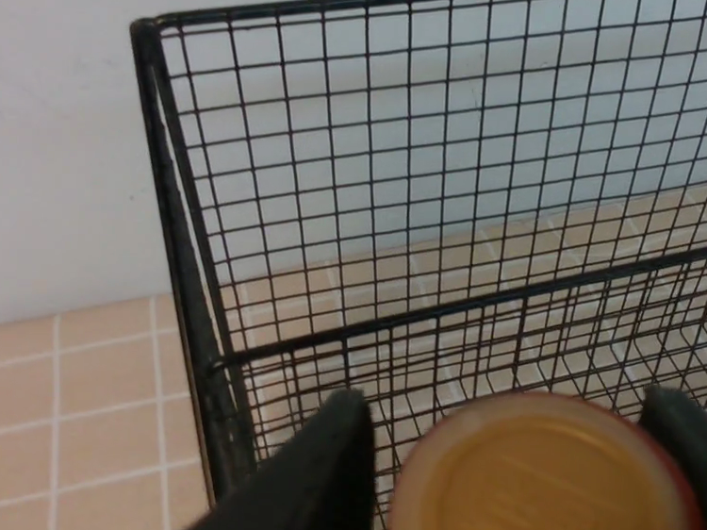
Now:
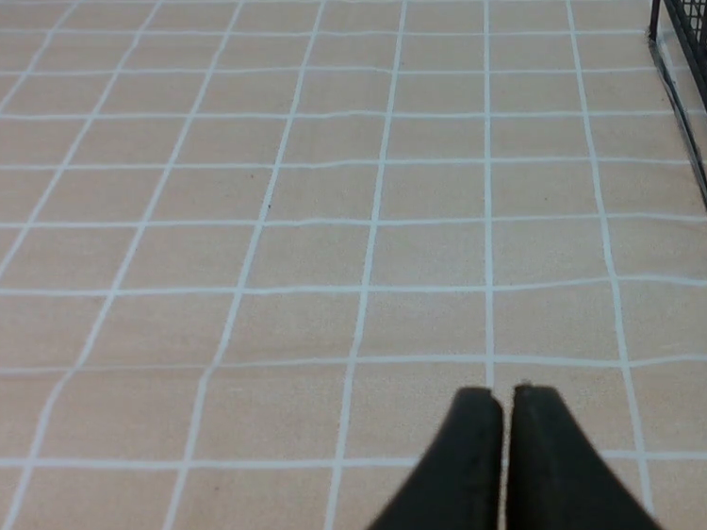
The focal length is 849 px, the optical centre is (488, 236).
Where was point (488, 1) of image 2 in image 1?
[48, 441]
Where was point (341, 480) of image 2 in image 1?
out of view
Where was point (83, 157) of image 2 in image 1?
out of view
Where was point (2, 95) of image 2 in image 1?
out of view
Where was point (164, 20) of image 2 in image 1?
out of view
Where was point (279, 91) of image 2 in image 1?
out of view
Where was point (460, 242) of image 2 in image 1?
out of view
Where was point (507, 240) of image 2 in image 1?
out of view
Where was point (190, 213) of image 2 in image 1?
out of view
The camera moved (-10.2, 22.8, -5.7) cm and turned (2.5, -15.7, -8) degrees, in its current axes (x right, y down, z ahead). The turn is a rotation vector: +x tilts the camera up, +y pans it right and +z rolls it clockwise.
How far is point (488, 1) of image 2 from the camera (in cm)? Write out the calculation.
In image 1: (48, 441)
Lens distortion: small
Corrected for the turn = (48, 441) rotated by (-2.5, 15.7, 8) degrees = (285, 416)
Disparity in y = 416 - 1 = 415 px
Pixels from centre = 416 - 236 = 180 px
Depth = (focal length × move down - pixels from centre × move ahead) / disparity = (849 × 22.8 - 180 × (-5.7)) / 415 = (19357.2 - (-1026)) / 415 = 20383.2 / 415 = 49.1 cm
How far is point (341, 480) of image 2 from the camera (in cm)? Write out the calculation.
In image 1: out of view, so can't triangulate
Depth by eye ≈ 25.2 cm
